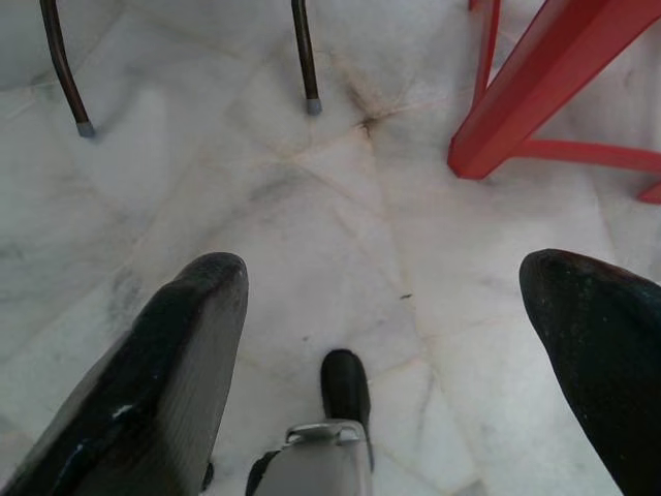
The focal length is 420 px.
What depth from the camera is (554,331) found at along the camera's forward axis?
0.088 meters

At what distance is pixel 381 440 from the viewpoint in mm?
655

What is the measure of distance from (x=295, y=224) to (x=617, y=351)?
2.105 feet

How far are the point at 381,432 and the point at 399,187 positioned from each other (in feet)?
1.293

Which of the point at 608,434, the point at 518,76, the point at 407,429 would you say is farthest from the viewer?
the point at 407,429

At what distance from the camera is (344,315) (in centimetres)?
67.7

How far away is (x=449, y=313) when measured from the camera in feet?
2.175

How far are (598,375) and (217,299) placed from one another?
0.070 meters

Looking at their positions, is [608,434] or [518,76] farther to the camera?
[518,76]

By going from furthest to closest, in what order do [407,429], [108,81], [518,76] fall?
[108,81] → [407,429] → [518,76]

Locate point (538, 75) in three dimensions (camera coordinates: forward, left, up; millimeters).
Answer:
(428, -219, 170)

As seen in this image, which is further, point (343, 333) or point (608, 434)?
point (343, 333)

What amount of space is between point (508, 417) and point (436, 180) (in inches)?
15.38

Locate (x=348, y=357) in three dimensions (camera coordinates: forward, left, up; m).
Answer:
(0.658, -0.035, -0.182)

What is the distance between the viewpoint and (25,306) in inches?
28.77

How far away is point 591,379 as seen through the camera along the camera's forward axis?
76 millimetres

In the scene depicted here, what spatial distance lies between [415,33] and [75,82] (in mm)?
637

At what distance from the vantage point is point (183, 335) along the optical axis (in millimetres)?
63

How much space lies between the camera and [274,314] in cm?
68.8

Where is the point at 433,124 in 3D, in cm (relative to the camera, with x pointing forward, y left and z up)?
(70.5, -18.1, 19.7)

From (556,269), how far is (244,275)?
2.72 inches

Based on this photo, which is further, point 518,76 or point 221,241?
point 221,241

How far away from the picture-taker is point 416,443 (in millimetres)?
651
